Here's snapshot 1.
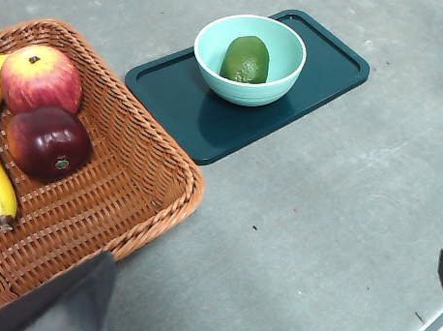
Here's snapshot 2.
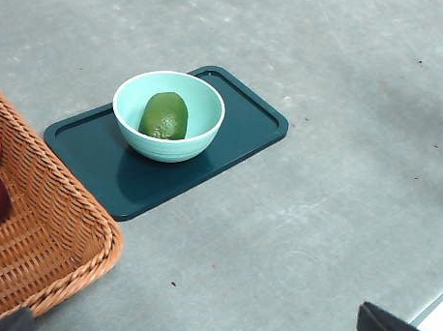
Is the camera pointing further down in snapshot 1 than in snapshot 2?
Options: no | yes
yes
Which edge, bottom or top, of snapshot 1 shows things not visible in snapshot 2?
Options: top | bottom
bottom
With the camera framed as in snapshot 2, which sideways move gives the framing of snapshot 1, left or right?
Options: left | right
left
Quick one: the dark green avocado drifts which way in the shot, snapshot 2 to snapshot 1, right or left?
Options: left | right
right
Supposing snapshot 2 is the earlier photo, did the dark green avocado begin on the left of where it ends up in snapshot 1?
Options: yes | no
yes
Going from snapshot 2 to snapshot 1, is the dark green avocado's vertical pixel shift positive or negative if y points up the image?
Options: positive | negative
positive
